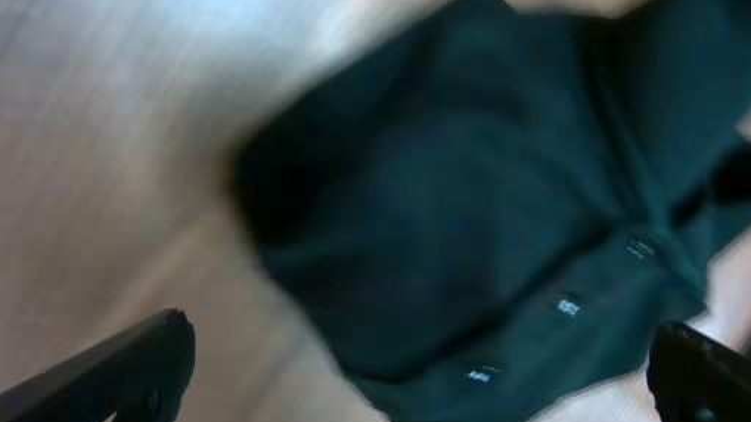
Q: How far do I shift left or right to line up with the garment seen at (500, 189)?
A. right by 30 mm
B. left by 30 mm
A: A. right by 30 mm
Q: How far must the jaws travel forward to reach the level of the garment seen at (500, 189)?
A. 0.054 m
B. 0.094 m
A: B. 0.094 m
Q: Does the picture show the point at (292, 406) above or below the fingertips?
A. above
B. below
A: B. below
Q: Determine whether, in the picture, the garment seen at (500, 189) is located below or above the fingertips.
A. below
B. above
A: B. above
